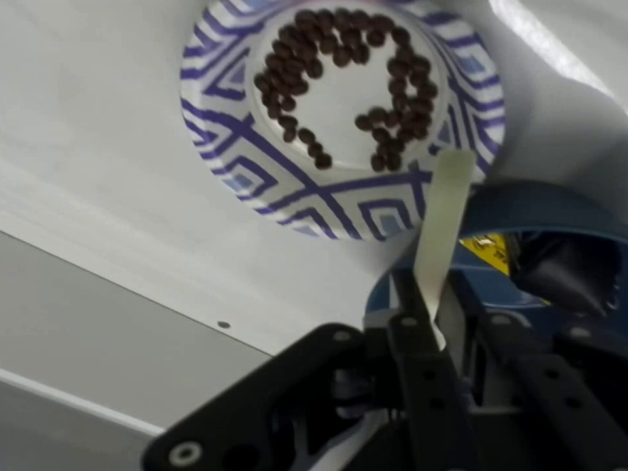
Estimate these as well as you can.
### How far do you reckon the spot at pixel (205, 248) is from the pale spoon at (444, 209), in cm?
Roughly 26 cm.

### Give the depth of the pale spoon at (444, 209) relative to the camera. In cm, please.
I'd estimate 15 cm.

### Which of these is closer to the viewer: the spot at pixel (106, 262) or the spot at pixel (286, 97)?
Looks like the spot at pixel (286, 97).

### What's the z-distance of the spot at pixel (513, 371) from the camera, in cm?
Approximately 10 cm.

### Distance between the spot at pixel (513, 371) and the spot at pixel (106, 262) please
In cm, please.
Around 39 cm, point to point.

